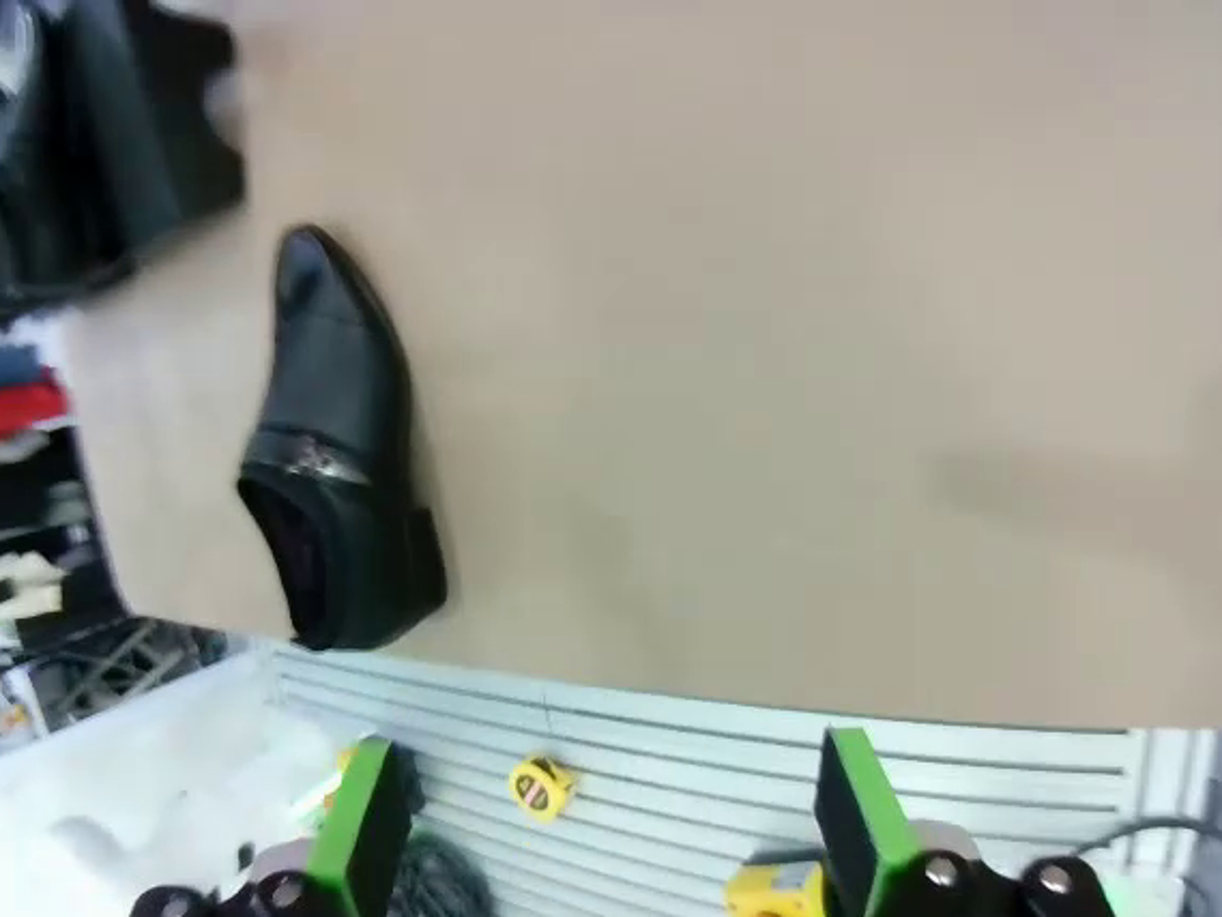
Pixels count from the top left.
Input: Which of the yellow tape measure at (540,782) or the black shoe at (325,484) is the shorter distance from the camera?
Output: the black shoe
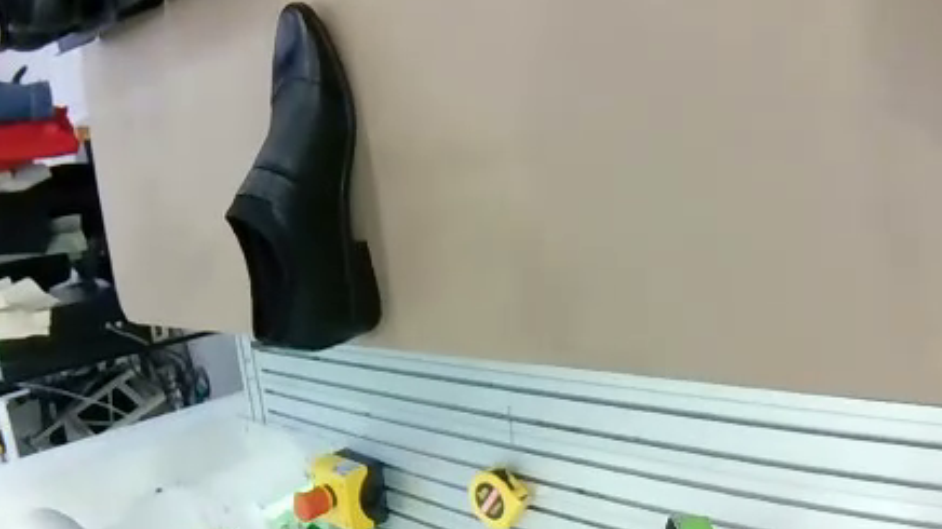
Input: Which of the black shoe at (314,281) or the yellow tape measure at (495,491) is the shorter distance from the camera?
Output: the black shoe
